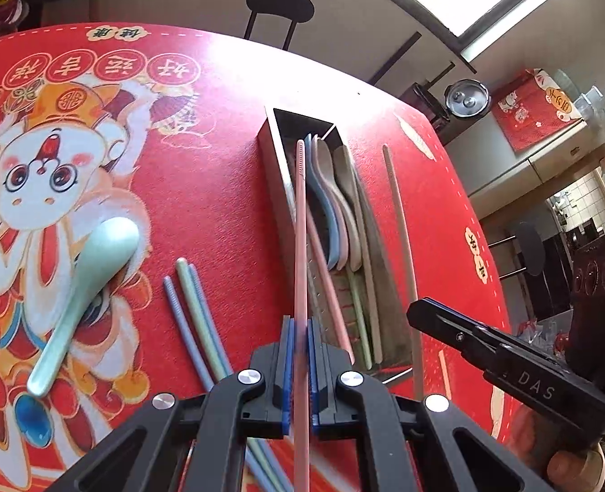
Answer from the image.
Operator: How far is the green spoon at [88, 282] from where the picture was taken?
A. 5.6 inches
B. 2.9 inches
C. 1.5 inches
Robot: A
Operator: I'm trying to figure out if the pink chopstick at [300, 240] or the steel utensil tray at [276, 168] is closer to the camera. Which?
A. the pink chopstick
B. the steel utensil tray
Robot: A
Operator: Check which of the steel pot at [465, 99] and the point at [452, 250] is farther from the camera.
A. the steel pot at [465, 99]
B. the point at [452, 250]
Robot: A
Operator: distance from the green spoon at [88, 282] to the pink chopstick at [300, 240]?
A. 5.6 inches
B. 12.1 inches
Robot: A
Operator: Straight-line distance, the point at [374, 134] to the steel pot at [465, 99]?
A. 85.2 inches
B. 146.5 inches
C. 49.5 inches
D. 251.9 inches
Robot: C
